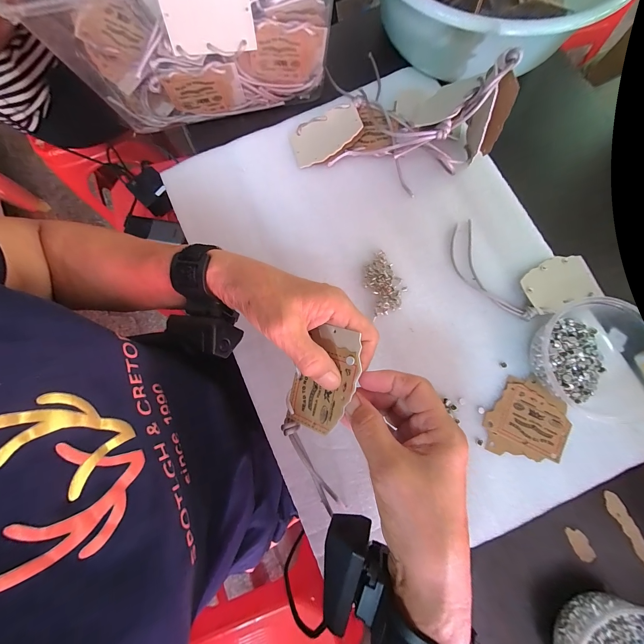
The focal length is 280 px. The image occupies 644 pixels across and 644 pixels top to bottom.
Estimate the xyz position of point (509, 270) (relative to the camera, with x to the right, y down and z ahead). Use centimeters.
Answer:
(20.7, -5.7, 31.1)

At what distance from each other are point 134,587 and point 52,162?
107.5cm

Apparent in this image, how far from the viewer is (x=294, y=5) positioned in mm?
283

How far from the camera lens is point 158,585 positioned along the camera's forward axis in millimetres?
147

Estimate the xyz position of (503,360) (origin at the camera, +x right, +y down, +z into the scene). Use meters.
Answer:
(0.191, 0.040, 0.296)

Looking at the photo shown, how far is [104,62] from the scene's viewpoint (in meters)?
0.318

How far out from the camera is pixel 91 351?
0.180m

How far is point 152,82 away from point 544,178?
1.930 ft

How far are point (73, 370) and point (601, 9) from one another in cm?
54.0

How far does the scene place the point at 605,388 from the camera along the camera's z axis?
29.1 cm

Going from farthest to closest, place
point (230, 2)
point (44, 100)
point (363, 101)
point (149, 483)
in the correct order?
point (44, 100), point (363, 101), point (230, 2), point (149, 483)

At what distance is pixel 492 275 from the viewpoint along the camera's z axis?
31.1 cm

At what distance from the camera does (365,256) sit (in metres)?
0.322

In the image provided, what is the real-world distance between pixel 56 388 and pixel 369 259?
281 millimetres

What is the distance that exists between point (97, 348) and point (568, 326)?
414 millimetres

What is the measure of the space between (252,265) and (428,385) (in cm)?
16.0

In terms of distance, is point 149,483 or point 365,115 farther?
point 365,115

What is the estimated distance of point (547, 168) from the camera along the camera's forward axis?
1.526 feet

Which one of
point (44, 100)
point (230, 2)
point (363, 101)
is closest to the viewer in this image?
point (230, 2)

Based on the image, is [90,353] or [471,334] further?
[471,334]

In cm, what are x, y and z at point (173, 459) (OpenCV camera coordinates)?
(-11.0, 10.2, 20.8)

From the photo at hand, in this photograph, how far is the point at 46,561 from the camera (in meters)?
0.124
